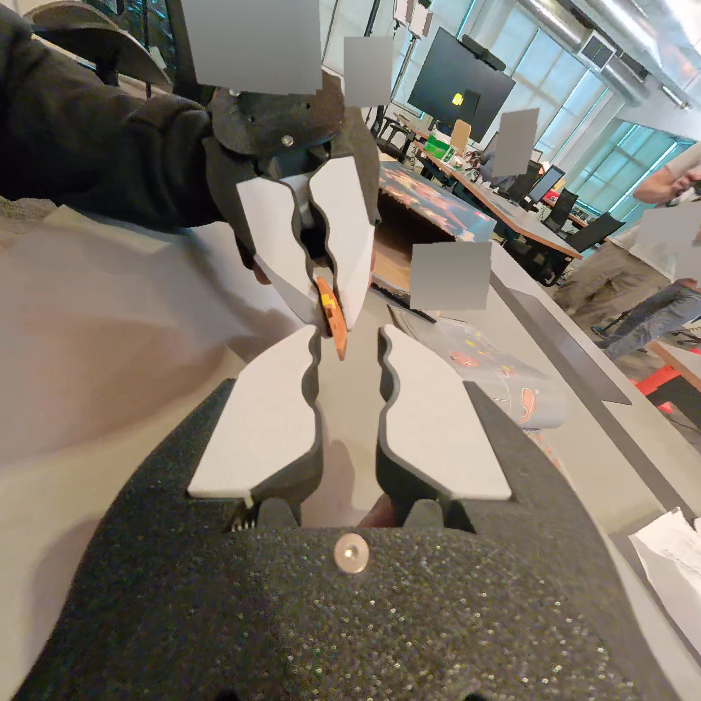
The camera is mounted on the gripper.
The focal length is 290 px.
- The spot at x=136, y=48 or the grey table near x=531, y=314: which one is nearer the camera?
- The spot at x=136, y=48 is closer.
- Range to the spot at x=668, y=506?
- 11.5 inches, roughly.
- 4 inches — is the spot at x=168, y=424 closer than that to the camera? (Y/N)
- N
- camera to the spot at x=697, y=347 distance pls
- Roughly 90.4 inches from the viewpoint.
- What is the Euclidean distance between the grey table near x=531, y=314 and the spot at x=697, y=347?
- Just about 117.4 inches.
- Is the spot at x=125, y=184 more distant from the camera than 5 inches? (Y/N)
- Y
- Tell me the distance from the viewpoint to the spot at x=547, y=259.
- The depth is 97.0 inches.
- How far do you reckon the spot at x=125, y=184 is from the spot at x=547, y=259?
- Close to 116.2 inches.
